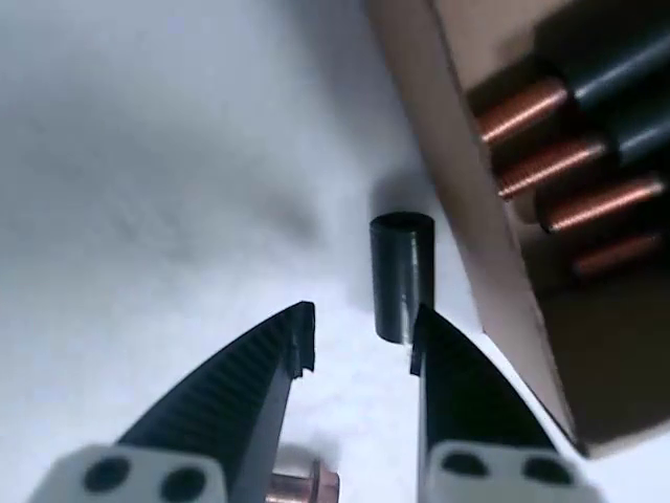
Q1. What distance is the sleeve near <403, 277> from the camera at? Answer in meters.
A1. 0.13

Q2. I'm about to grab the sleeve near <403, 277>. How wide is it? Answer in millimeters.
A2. 18

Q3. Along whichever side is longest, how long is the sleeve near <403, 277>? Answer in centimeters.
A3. 4

